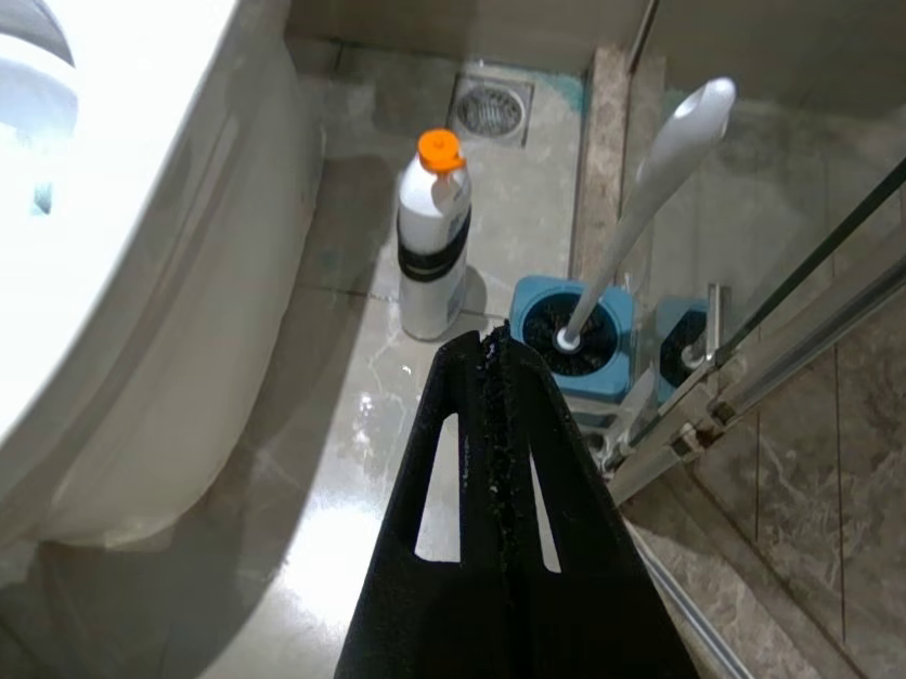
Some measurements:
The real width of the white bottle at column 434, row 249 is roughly 64 millimeters.
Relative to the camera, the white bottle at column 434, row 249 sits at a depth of 588 millimeters.
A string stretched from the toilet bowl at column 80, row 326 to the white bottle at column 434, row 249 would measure 329 millimeters.
